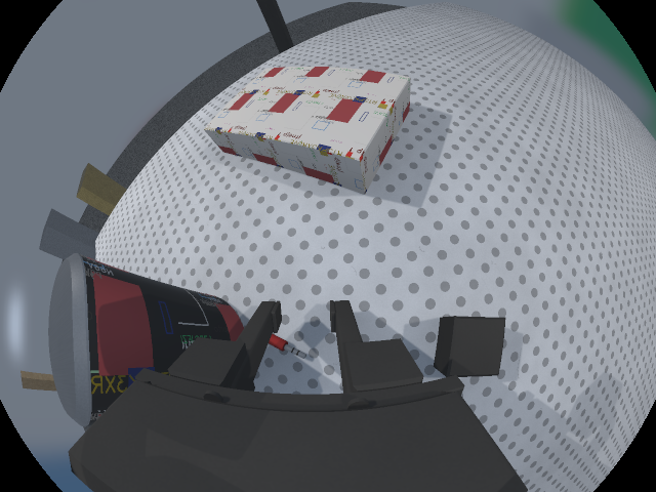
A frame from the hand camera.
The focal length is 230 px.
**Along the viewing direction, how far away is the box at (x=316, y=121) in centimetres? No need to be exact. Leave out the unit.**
13

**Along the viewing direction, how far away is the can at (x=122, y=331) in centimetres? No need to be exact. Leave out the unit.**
5

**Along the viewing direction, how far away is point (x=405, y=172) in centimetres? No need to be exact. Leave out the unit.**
15

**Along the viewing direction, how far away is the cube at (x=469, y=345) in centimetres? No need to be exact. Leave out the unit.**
8

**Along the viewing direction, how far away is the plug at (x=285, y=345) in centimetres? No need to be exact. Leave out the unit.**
12

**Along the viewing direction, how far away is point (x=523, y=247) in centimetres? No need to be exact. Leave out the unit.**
11

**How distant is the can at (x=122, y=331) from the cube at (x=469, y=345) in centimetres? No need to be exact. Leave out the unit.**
14

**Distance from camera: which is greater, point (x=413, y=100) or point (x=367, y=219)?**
point (x=413, y=100)

